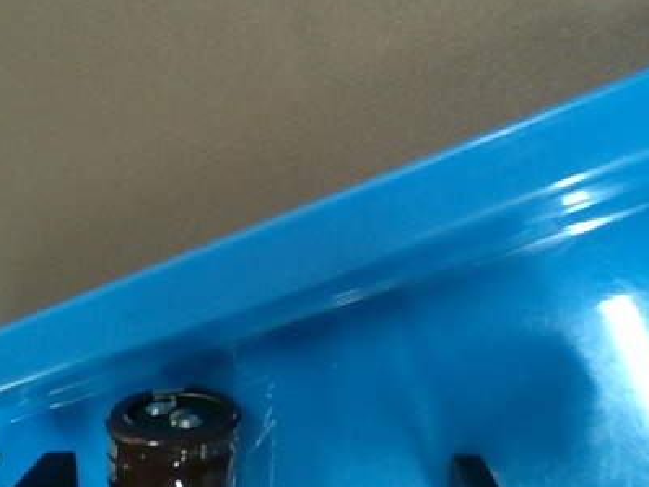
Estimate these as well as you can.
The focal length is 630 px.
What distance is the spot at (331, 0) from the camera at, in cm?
13.5 cm
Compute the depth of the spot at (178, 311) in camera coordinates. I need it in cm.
11.7 cm
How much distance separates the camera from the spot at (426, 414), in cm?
14.2 cm
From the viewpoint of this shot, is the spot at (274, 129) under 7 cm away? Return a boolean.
false
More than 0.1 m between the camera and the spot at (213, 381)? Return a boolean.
true
